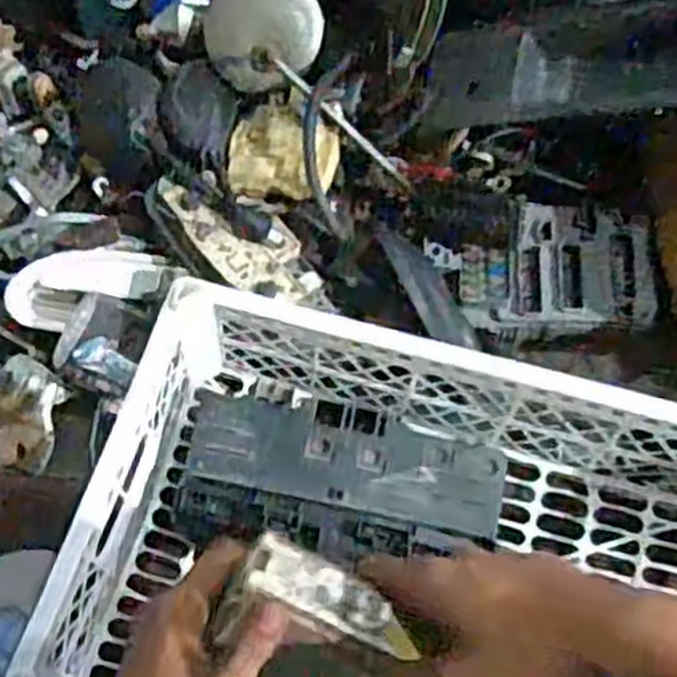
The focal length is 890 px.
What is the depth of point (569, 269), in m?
0.712
